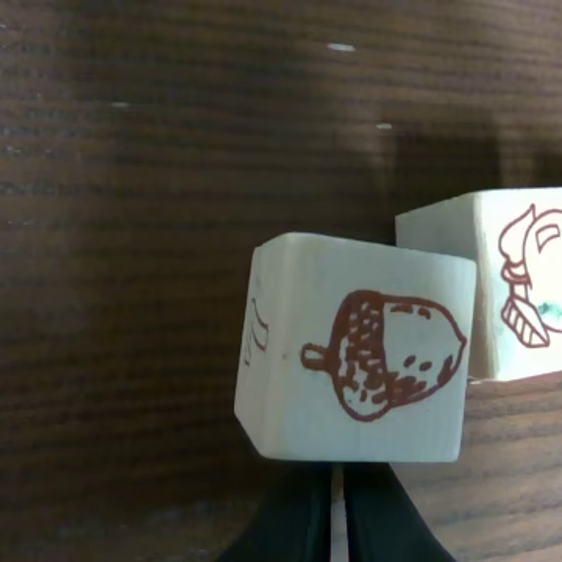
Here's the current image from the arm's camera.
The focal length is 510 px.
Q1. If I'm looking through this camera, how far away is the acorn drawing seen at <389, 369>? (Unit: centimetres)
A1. Approximately 7.3 centimetres.

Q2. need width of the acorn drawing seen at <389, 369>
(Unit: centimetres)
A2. Approximately 2.0 centimetres.

